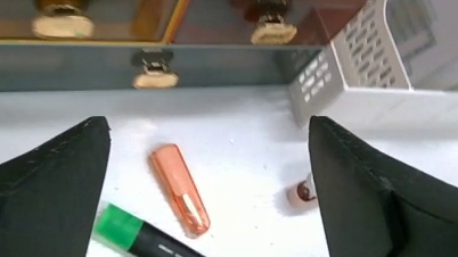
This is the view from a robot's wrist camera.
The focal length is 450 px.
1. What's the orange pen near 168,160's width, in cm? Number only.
2.5
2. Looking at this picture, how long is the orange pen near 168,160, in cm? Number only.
8.4
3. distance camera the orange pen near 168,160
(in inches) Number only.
15.6
